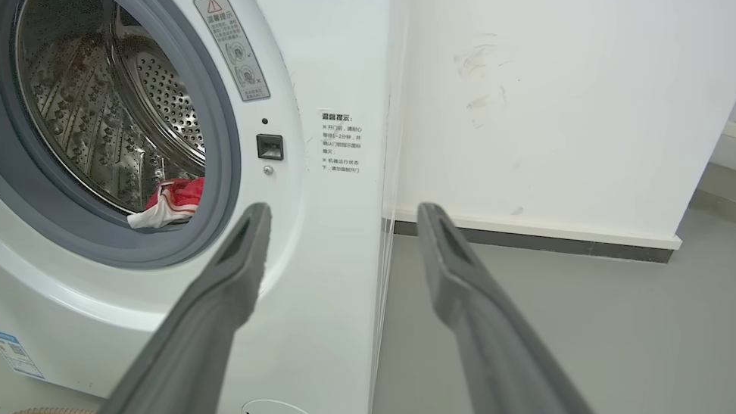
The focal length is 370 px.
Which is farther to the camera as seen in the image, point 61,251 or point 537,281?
point 537,281

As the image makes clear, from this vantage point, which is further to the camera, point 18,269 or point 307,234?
point 18,269

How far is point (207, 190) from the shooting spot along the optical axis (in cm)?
34.4

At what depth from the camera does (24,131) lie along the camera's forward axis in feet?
1.40

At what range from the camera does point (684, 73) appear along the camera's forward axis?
2.425 ft

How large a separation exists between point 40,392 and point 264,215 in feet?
2.62

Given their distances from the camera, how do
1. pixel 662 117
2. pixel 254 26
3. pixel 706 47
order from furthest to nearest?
pixel 662 117 → pixel 706 47 → pixel 254 26

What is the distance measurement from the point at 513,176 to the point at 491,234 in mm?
170

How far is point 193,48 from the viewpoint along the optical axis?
0.28 metres

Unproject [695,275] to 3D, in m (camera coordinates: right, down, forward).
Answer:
(0.793, 0.167, 0.939)

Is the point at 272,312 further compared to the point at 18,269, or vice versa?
the point at 18,269

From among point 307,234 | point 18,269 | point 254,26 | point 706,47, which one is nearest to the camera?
point 254,26

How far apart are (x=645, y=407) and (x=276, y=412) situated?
2.010ft

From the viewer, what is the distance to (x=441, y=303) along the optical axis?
0.300 feet

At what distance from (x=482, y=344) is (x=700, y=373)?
0.91 m

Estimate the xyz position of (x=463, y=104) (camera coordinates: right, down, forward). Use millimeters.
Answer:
(215, -233, 851)

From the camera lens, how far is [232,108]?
11.98 inches

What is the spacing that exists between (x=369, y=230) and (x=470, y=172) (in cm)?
66.8

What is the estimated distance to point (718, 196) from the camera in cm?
117.7

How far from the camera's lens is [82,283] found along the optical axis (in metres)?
0.45

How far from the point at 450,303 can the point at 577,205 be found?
967 millimetres

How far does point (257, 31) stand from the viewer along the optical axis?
0.872ft

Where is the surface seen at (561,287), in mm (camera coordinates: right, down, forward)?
(444, 186, 892)
